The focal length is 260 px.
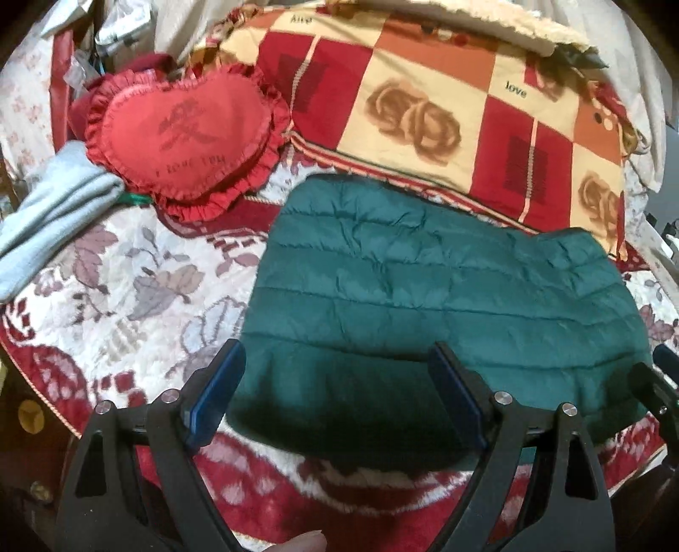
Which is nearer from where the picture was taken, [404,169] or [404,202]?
[404,202]

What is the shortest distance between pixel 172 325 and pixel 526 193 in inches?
26.12

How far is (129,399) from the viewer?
0.615 feet

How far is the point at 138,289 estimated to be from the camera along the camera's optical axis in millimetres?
318

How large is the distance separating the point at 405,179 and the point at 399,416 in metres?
0.433

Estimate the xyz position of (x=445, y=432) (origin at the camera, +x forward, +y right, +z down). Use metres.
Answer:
(0.127, 0.065, 0.092)

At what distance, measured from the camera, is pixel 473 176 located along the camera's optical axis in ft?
1.439

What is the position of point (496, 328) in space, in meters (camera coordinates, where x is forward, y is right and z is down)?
(0.152, 0.109, 0.034)

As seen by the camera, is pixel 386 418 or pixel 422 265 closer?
pixel 386 418

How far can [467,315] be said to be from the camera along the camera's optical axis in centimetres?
16.1

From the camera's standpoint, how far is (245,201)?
49.0 centimetres

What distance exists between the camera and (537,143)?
0.401m

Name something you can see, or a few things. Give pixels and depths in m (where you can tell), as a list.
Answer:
- checked rose-print pillow (446, 119): 0.428 m
- pale blue folded cloth (55, 212)
- floral bedspread (127, 289): 0.309 m
- red heart-shaped cushion (187, 132): 0.377 m
- folded puffer jacket (446, 306): 0.168 m

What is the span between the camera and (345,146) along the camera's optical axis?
1.523 feet

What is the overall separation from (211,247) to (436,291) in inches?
14.50

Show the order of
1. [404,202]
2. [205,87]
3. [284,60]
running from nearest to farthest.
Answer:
[404,202], [205,87], [284,60]

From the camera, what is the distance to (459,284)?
178 mm

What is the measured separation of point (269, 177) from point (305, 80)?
0.233 meters
